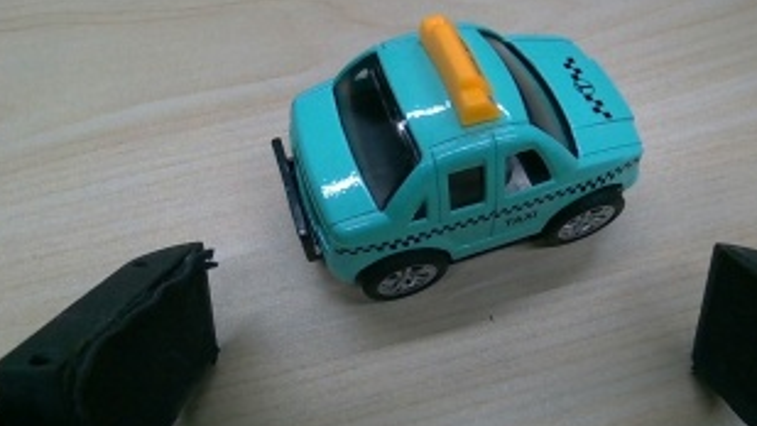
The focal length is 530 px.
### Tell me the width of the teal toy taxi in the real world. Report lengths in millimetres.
About 40 mm.

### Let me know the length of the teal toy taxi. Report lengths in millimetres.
About 65 mm.

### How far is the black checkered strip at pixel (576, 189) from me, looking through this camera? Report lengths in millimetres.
About 95 mm.

